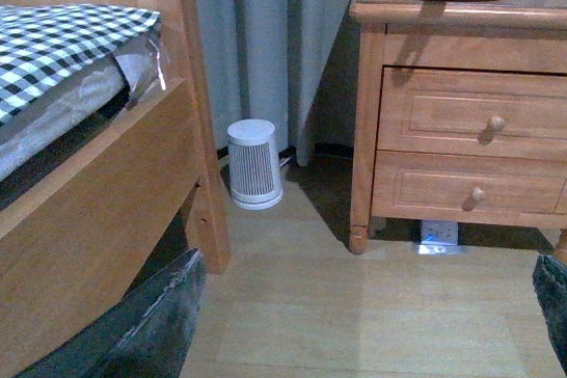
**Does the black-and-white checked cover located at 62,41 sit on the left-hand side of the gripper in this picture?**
yep

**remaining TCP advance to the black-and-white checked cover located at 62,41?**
348 millimeters from the fingertips.

